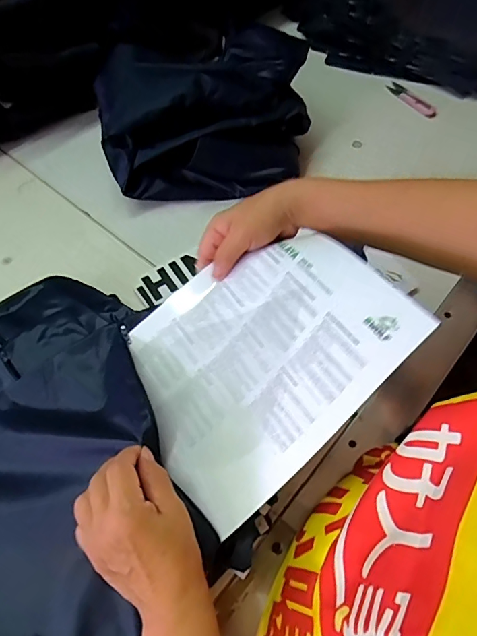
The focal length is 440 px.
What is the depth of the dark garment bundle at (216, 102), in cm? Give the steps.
Edges: (98, 114), (309, 115)
True size ~ 30.0 cm
Apparent size = sqrt((309 - 98)**2 + (115 - 114)**2) = 211 px
Distance from the camera = focal length * true size / apparent size = 440 * 30.0 / 211 = 62.6 cm
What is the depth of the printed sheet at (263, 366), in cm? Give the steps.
Edges: (164, 467), (368, 264)
True size ~ 25.0 cm
Apparent size = sqrt((368 - 164)**2 + (467 - 264)**2) = 288 px
Distance from the camera = focal length * true size / apparent size = 440 * 25.0 / 288 = 38.2 cm
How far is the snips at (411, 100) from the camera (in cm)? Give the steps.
Edges: (386, 85), (433, 117)
True size ~ 9.4 cm
Apparent size = sqrt((433 - 386)**2 + (117 - 85)**2) = 57 px
Distance from the camera = focal length * true size / apparent size = 440 * 9.4 / 57 = 72.6 cm
